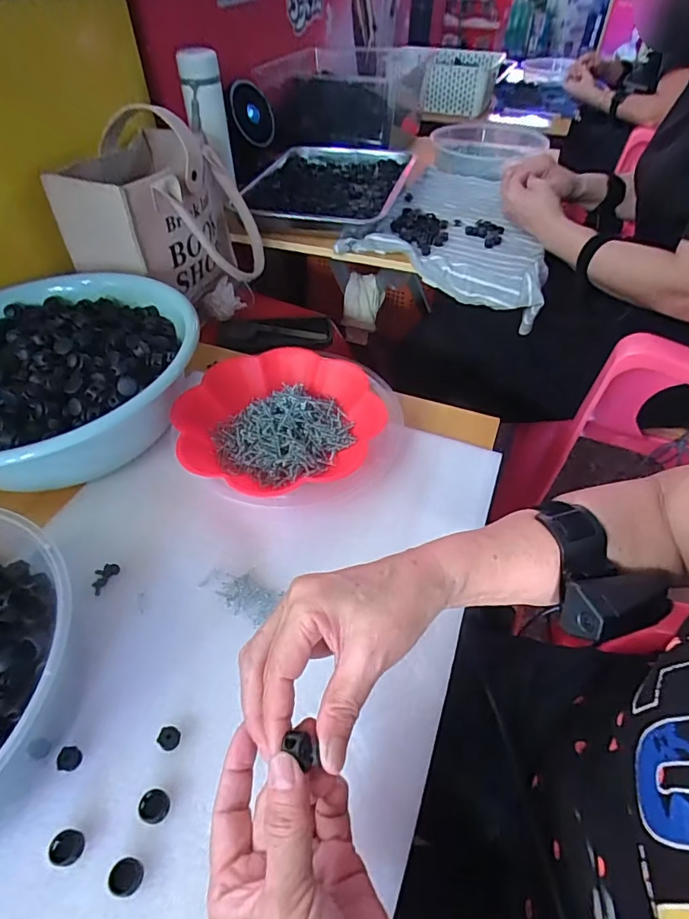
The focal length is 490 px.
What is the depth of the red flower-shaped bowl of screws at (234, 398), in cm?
51.3
